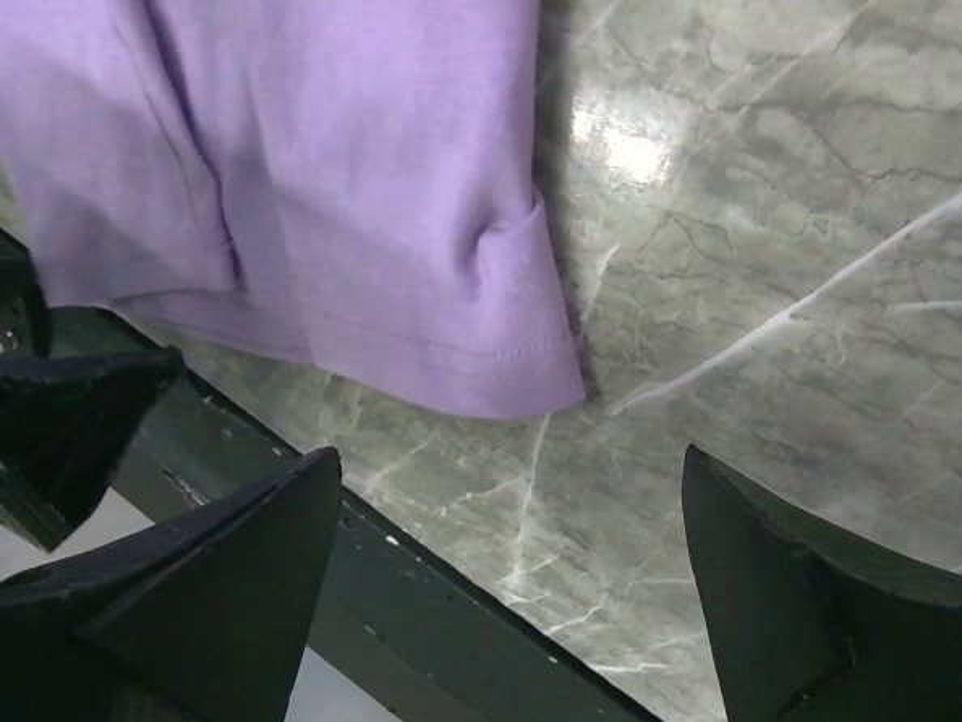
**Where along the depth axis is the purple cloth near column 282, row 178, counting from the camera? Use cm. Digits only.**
19

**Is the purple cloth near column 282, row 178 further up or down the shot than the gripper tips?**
up

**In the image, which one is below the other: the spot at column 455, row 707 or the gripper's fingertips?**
the spot at column 455, row 707

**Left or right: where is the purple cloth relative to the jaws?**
left

